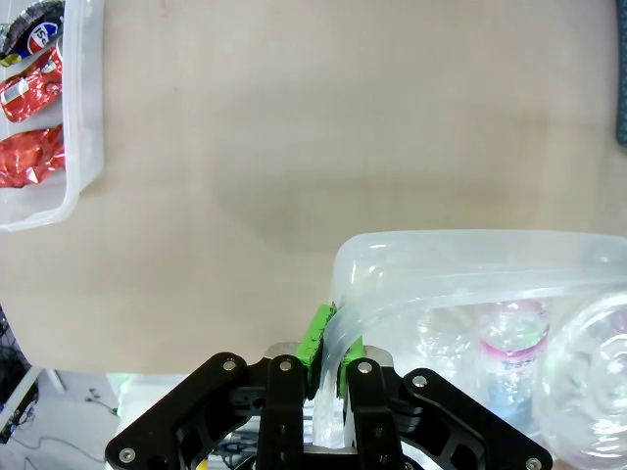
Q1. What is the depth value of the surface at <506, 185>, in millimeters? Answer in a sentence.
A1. The z-distance from the camera to the surface at <506, 185> is 368 millimetres.

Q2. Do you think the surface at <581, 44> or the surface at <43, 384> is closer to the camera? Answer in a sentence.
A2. Out of the surface at <581, 44> and the surface at <43, 384>, closest to the camera is the surface at <581, 44>.

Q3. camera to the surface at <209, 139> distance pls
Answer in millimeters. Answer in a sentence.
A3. In camera coordinates, the surface at <209, 139> has a depth of 325 millimetres.

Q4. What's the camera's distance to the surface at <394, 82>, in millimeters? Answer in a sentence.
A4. Seen from the camera, the surface at <394, 82> lies at a depth of 321 millimetres.

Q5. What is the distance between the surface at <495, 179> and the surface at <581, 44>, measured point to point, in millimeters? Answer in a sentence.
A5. The distance separating the surface at <495, 179> and the surface at <581, 44> is roughly 236 millimetres.

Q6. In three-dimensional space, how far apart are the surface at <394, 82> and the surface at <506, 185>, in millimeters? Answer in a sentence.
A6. As the crow flies, the surface at <394, 82> to the surface at <506, 185> is 178 millimetres.

